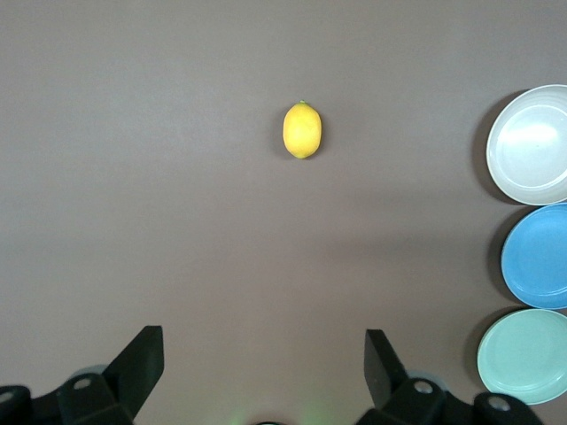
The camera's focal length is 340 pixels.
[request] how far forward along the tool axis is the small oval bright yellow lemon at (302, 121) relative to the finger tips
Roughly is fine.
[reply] 0.39 m from the fingertips.
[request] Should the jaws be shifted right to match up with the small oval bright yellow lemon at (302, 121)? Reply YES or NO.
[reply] YES
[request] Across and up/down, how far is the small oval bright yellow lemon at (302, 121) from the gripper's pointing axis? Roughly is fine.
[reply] Move 0.04 m to the right and 0.18 m up.
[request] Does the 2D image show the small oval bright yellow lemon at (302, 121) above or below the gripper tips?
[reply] In the 2D image, the small oval bright yellow lemon at (302, 121) is above the gripper tips.
